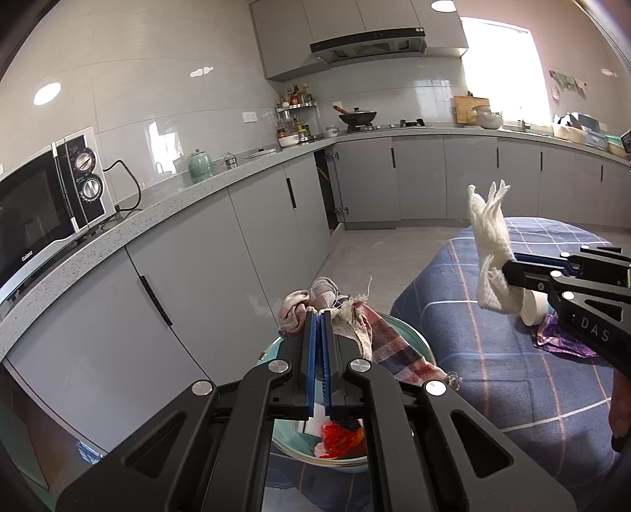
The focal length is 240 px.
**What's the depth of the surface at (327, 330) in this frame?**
10.5 centimeters.

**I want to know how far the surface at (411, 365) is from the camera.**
14.5 centimeters.

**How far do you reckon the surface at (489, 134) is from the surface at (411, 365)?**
184.9 centimeters.

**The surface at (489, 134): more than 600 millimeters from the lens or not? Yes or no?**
Yes.

